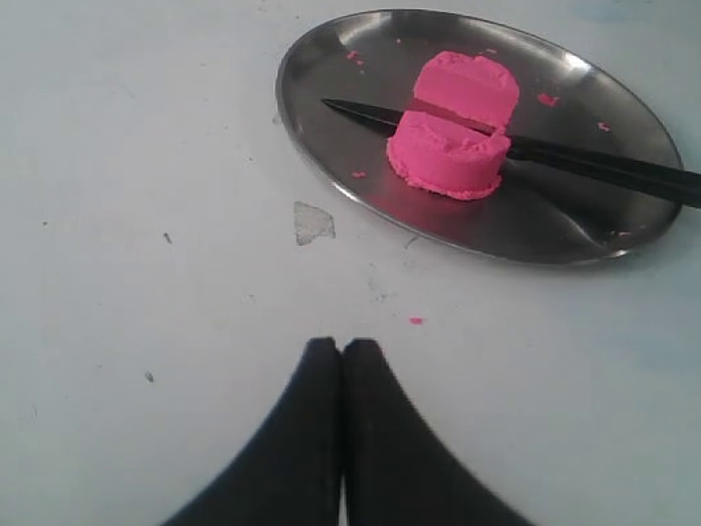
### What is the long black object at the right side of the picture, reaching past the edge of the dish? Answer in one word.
Knife

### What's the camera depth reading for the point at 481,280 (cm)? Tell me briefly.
Its depth is about 31.7cm.

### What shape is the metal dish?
The metal dish is round, looking like an oval from this angle.

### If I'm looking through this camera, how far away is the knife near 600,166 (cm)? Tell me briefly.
Looks like 37.4cm.

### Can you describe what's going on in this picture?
A shiny metal plate sits on a worn, whitish surface, holding a bright pink, soft-looking lump that has been split in two. A black knife lies between the halves, and small pink crumbs are scattered around. Two dark, pointed gripper fingers reach in from the bottom edge.

